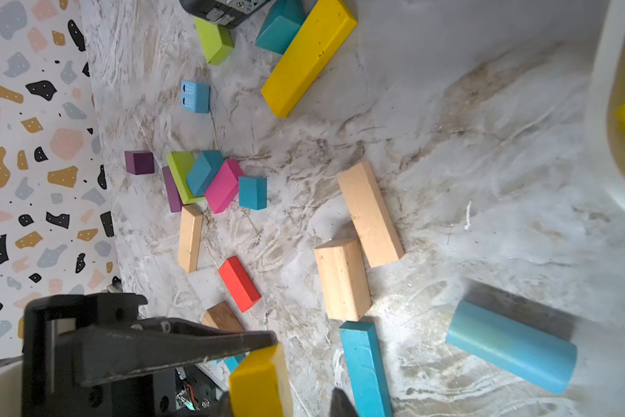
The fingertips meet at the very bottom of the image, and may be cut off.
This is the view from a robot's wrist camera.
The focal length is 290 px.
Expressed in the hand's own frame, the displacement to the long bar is 2 centimetres right, 11 centimetres up and 20 centimetres forward.
